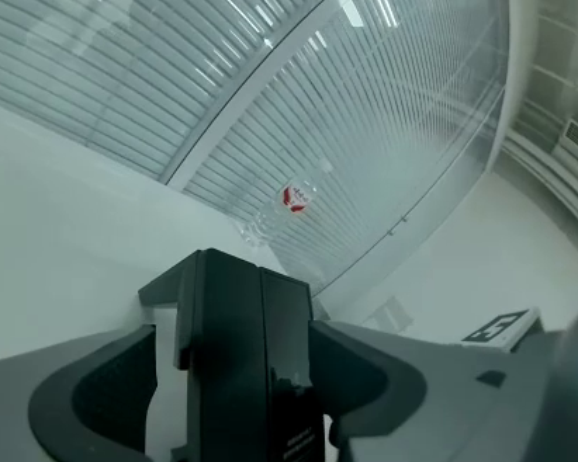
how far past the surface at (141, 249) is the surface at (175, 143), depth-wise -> 13.3 cm
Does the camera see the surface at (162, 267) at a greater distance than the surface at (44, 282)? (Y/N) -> Y
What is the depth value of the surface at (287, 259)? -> 81.9 cm
